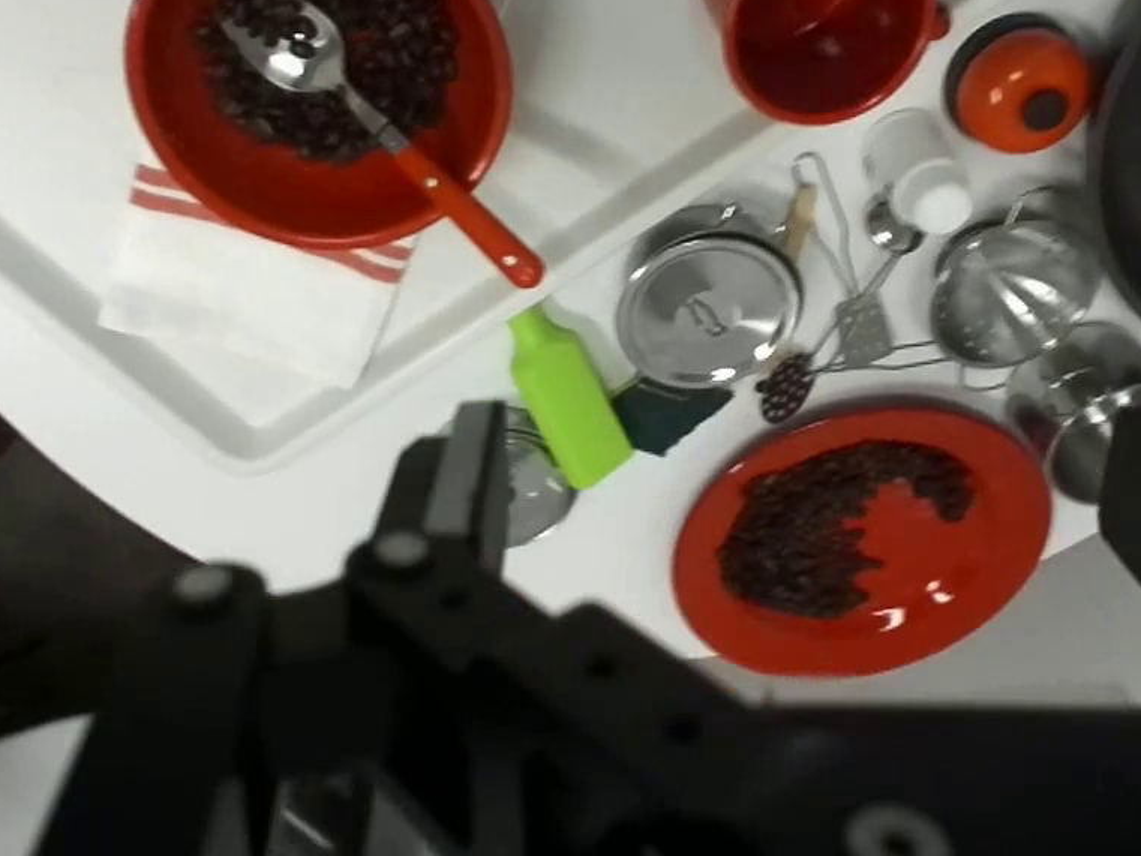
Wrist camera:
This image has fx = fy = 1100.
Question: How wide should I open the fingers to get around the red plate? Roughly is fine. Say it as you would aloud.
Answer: twenty-four centimetres

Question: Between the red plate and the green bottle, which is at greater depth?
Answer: the red plate

